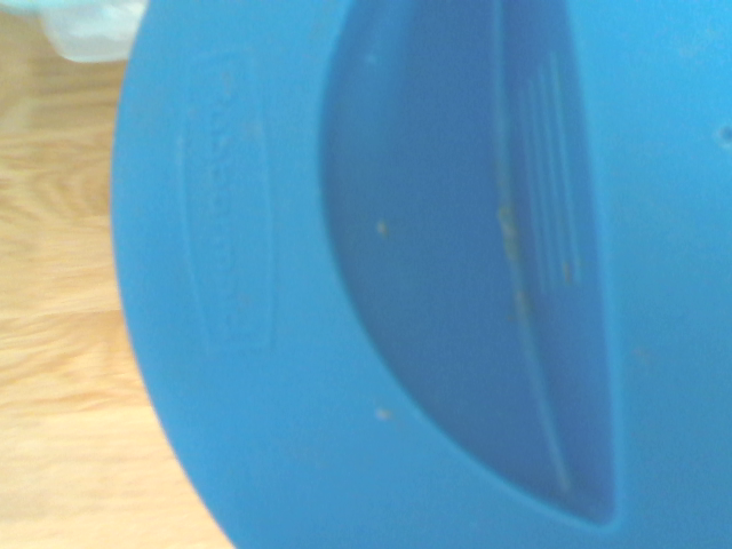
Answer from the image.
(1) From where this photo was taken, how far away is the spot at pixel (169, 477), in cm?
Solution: 34.7 cm
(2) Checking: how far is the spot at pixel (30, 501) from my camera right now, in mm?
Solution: 343 mm
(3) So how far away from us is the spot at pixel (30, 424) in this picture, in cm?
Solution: 34.8 cm
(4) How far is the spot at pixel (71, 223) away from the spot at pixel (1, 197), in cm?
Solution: 3.9 cm
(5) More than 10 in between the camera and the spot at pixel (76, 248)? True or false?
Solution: True
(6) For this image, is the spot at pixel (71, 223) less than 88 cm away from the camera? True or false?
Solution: True
